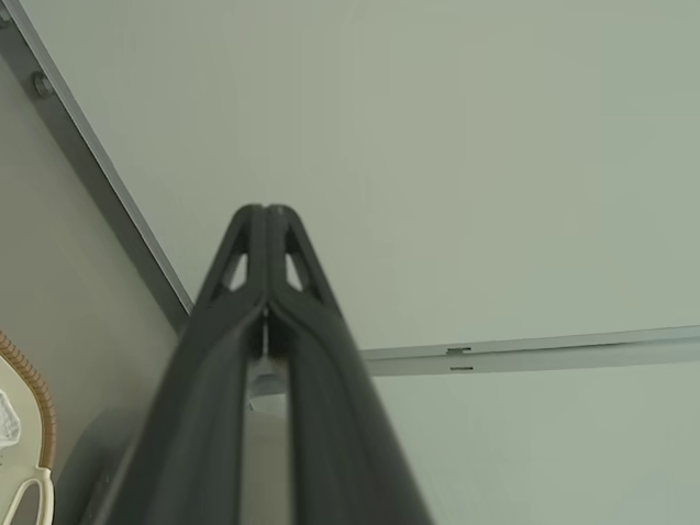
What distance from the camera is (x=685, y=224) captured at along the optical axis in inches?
26.76

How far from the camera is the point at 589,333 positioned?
0.84 metres

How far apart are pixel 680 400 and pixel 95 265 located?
0.90m

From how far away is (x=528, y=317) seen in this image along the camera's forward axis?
82.4 centimetres

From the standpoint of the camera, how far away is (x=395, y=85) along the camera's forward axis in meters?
0.58

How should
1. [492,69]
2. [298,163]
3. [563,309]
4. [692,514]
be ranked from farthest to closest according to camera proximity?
[692,514] → [563,309] → [298,163] → [492,69]

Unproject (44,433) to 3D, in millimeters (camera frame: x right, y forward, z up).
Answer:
(-263, 445, -151)

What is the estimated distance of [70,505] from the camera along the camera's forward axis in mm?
641

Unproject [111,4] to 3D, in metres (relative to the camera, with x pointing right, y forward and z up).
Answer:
(-0.254, 0.519, 0.279)

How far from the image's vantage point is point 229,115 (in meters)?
0.61

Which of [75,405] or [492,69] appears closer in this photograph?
[492,69]

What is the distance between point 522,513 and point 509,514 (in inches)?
1.00

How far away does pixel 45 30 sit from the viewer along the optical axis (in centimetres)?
53.9

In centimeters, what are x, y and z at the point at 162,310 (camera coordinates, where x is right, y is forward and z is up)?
(-31.6, 89.1, -8.4)

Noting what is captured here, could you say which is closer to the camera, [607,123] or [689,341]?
[607,123]

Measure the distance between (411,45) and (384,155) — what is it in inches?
5.39

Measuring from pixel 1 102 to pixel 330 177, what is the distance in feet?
1.37

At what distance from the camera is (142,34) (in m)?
0.54

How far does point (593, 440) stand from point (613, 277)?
386 millimetres

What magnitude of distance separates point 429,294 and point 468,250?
97mm

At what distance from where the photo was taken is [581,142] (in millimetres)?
617

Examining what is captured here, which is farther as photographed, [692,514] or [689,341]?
[692,514]

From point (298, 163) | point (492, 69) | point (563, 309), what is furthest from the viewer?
point (563, 309)
